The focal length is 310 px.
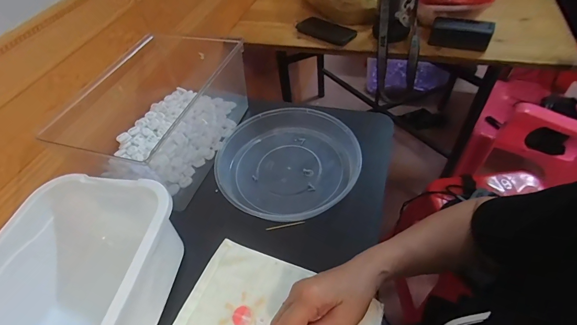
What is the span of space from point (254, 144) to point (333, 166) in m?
0.15

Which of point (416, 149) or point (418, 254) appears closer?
point (418, 254)

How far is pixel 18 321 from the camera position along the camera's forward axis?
0.37 meters

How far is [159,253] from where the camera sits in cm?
41.4

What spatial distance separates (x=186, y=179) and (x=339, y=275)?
12.64 inches

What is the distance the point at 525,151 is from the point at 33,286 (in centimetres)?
135.2

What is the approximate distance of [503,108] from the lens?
4.330ft

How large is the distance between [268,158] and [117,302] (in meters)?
0.32

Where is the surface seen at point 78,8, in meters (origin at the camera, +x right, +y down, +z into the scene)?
(-0.335, -0.245, 0.489)

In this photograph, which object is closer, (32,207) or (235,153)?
(32,207)

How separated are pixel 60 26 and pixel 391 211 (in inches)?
47.46

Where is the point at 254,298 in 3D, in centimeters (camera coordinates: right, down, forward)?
(-4.3, 17.4, 39.5)

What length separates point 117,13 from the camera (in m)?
0.56

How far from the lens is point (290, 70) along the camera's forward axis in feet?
5.83

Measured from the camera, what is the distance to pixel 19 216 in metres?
0.37

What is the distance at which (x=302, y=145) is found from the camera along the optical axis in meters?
0.57

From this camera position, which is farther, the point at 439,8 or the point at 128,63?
the point at 439,8

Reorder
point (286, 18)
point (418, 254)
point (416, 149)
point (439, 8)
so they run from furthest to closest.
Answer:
point (416, 149)
point (286, 18)
point (439, 8)
point (418, 254)

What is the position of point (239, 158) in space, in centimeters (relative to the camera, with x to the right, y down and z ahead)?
(-8.6, -0.8, 53.7)

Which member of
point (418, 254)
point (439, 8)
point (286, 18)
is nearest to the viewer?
point (418, 254)

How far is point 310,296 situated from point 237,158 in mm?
290

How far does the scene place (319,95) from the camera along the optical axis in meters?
1.90

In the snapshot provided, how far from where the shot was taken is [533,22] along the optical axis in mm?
822
